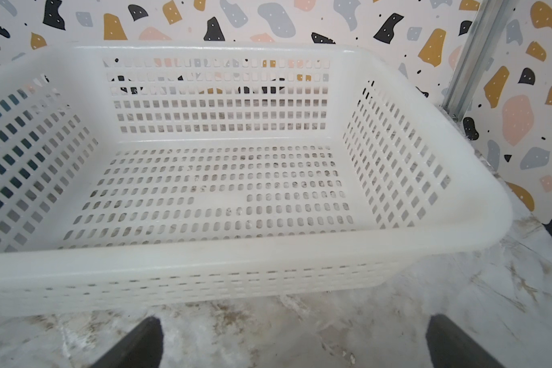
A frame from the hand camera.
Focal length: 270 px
Lining my fingers up with the white basket near (208,266) takes a sideways move of 36 mm to the left.
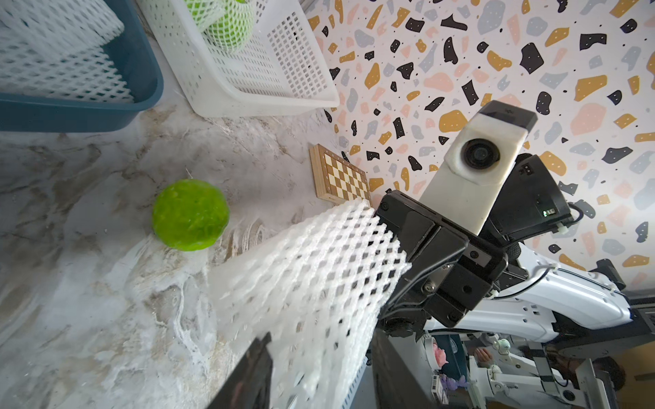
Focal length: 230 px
Lining my fingers up with the bare green custard apple near (190,214) takes a sideways move of 130 mm to the left.
